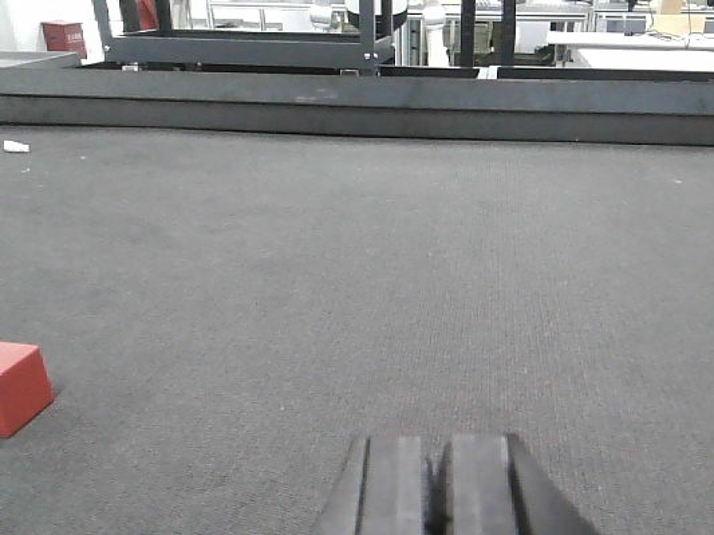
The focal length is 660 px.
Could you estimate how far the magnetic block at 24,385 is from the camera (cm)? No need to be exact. 34cm
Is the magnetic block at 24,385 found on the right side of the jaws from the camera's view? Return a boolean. False
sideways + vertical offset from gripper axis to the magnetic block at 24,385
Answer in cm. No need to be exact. Left 21cm / down 9cm
